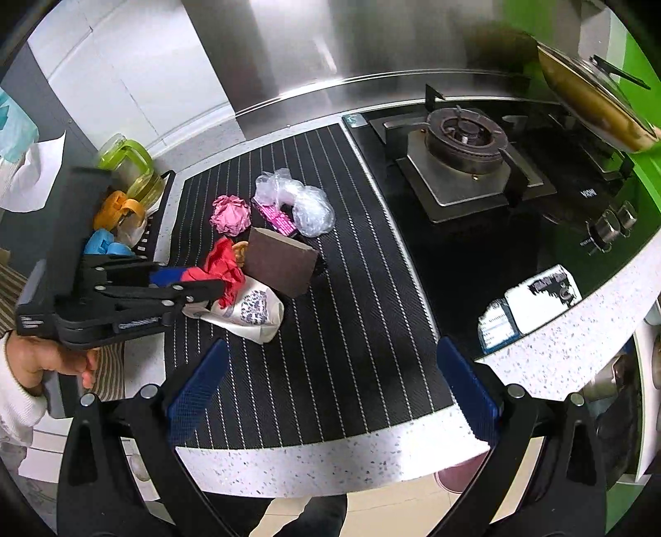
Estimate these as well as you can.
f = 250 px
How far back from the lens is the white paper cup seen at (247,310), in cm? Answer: 24.5 centimeters
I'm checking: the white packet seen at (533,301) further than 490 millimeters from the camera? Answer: no
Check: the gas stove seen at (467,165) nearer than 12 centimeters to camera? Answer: no
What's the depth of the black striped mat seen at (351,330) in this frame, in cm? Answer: 23.2 centimeters
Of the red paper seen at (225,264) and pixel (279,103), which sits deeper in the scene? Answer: pixel (279,103)
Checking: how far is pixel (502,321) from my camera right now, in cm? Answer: 19.8 centimeters
